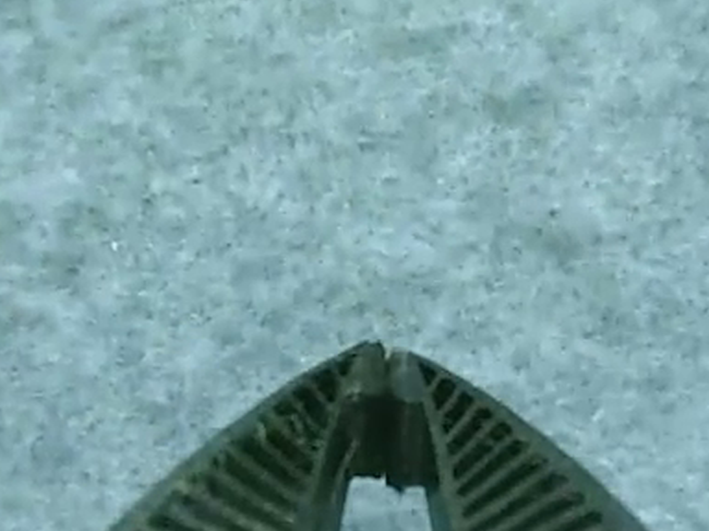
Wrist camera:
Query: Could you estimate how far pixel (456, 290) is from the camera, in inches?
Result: I'd estimate 5.8 in.
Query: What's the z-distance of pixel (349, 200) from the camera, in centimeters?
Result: Somewhere near 15.2 cm.
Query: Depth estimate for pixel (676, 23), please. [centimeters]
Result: Estimated at 14.7 cm.
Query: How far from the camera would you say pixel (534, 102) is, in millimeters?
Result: I'd estimate 149 mm.
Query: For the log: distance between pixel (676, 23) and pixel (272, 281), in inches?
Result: ~3.5 in
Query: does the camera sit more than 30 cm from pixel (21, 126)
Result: No
